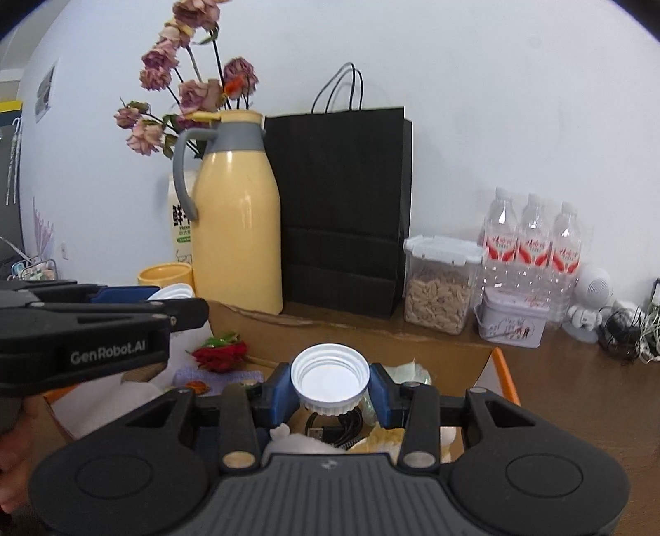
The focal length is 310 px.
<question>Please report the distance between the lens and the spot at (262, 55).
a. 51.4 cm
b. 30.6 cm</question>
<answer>a</answer>
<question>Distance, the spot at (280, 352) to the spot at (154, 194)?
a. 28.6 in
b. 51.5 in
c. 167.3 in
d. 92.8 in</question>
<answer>a</answer>
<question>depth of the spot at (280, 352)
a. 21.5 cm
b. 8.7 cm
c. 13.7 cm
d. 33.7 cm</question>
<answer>d</answer>
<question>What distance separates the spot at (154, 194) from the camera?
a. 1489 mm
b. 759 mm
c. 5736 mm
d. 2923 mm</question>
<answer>b</answer>
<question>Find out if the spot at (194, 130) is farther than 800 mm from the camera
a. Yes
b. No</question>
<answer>b</answer>
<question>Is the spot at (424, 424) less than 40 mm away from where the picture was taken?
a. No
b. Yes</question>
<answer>a</answer>
